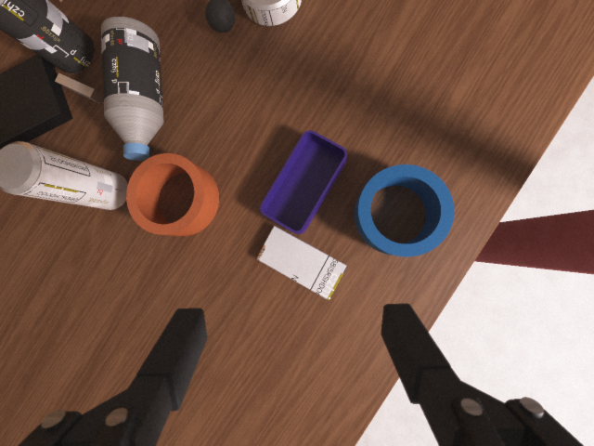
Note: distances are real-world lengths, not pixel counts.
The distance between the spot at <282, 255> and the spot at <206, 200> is 118 mm.
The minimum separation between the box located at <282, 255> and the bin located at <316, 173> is 4 mm.
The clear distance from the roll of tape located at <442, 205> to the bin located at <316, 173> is 37 mm.
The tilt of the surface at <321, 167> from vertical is 90°.
